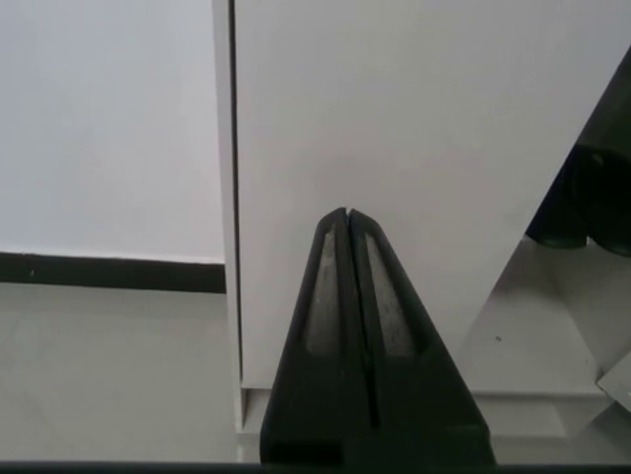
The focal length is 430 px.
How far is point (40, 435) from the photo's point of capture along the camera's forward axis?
1.638 feet

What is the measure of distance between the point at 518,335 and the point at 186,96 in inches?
18.90

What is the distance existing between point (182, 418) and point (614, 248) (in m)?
0.499

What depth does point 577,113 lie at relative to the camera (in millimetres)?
248

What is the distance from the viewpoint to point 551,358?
511mm

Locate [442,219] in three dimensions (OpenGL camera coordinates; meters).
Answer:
(0.086, 0.012, -0.294)

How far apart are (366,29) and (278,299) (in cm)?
20.2

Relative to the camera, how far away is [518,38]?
0.219 m

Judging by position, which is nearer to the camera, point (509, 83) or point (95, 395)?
point (509, 83)

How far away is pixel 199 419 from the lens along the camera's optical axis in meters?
0.530

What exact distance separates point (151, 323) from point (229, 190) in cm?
42.4

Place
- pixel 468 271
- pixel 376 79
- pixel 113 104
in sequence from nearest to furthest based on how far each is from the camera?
pixel 376 79, pixel 468 271, pixel 113 104

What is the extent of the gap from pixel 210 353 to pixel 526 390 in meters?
0.396

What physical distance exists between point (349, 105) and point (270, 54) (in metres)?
0.049

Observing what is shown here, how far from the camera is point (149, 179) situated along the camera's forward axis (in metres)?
0.542

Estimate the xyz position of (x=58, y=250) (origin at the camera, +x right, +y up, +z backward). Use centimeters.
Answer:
(-36.6, -2.0, -61.2)

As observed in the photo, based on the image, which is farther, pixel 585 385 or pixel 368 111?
pixel 585 385

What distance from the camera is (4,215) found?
0.572 meters

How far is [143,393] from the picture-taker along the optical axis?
54.6 centimetres

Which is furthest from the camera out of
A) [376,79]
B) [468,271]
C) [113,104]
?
[113,104]

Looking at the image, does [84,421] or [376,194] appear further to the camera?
[84,421]

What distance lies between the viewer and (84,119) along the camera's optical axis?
0.490 metres

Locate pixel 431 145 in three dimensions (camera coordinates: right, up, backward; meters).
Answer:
(0.068, 0.054, -0.256)
